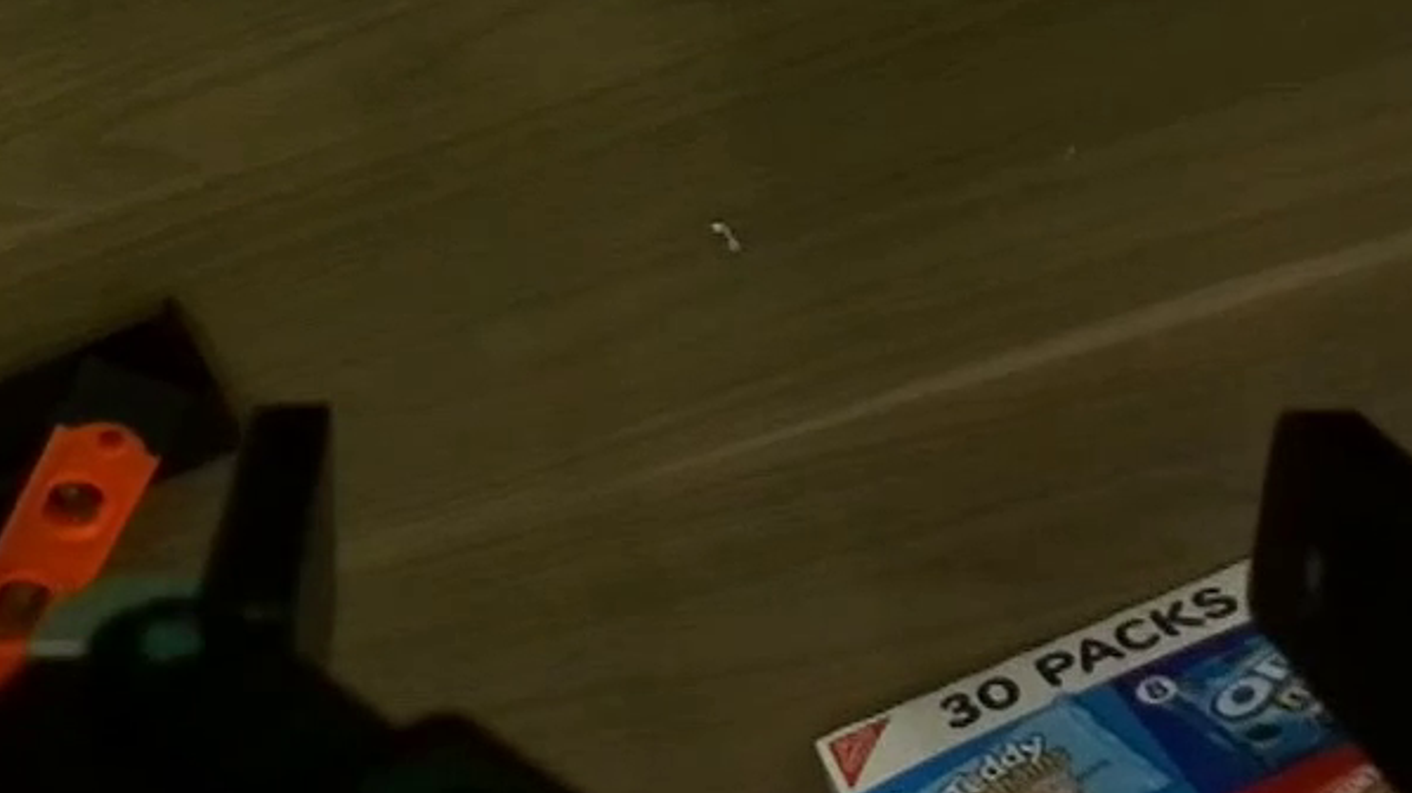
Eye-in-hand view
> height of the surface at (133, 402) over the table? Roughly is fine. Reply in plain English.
It's 4 cm up.
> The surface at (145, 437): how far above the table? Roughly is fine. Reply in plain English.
It's 4 cm up.
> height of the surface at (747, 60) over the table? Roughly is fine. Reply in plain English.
It's 0 cm up.
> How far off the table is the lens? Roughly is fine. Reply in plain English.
The camera is at 61 cm.
